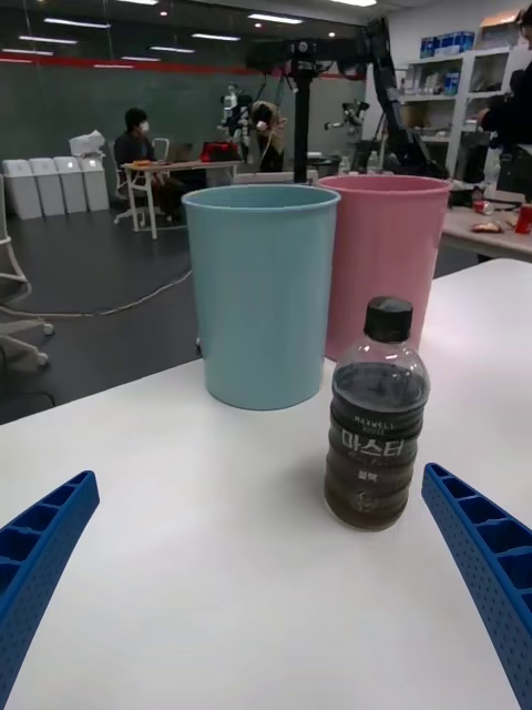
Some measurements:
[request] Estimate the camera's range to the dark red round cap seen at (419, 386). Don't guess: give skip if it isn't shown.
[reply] skip
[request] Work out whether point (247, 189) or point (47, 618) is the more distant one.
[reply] I think point (247, 189).
